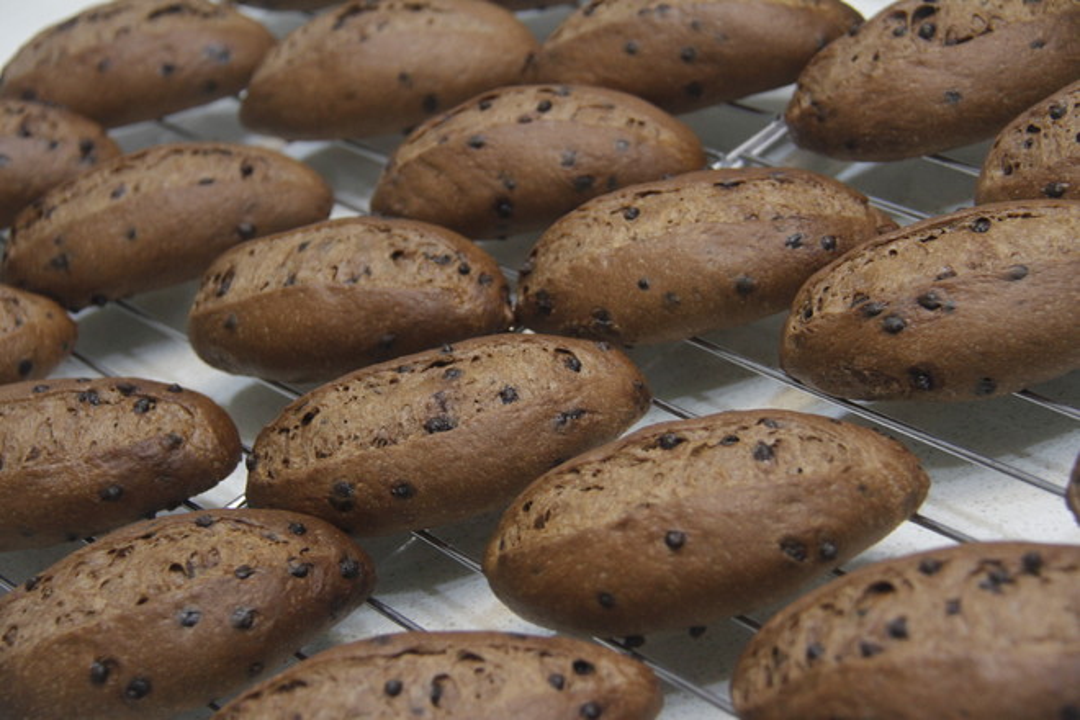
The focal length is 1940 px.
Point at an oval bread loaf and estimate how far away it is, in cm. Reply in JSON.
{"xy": [699, 521], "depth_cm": 60.2}
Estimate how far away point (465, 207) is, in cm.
78.8
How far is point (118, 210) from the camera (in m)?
0.803
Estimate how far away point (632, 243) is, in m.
0.712
